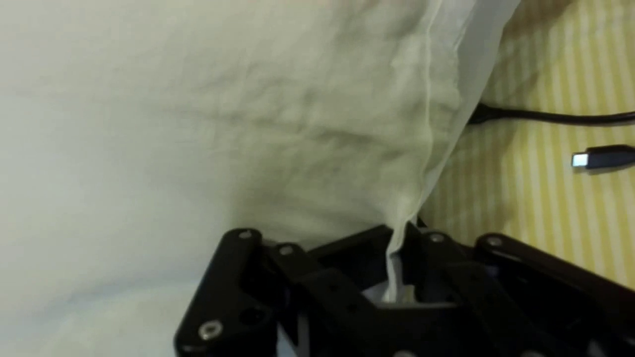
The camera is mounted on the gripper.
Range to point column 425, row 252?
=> 13 centimeters
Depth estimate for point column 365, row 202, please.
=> 16 centimeters
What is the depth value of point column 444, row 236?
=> 13 centimeters
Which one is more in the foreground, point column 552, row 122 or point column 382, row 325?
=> point column 382, row 325
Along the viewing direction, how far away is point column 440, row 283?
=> 11 centimeters
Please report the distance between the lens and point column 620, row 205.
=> 20 centimeters
